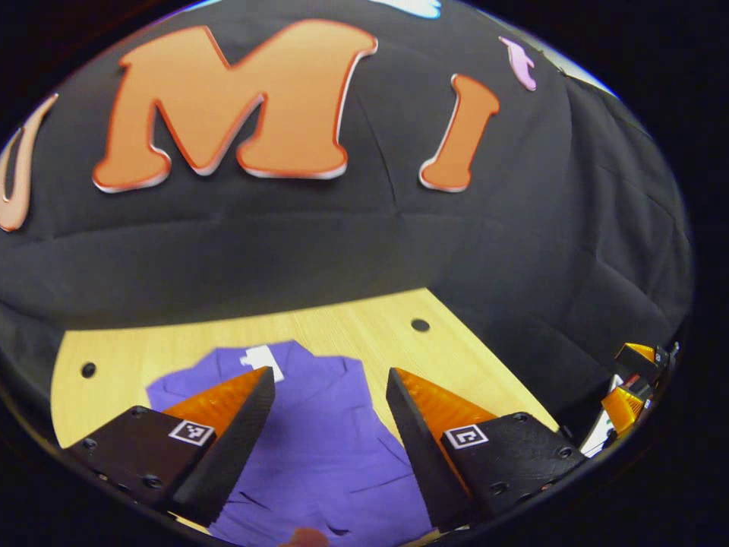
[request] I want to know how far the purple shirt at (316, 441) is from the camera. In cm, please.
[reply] around 32.4 centimeters
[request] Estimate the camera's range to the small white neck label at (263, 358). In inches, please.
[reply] around 18.2 inches
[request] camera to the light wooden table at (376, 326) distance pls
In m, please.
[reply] around 0.642 meters
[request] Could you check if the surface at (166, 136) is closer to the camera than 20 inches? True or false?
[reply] true
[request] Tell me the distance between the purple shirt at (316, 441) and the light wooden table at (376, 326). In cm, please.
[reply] around 37.6 centimeters
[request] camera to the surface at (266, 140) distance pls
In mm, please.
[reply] around 276 millimeters
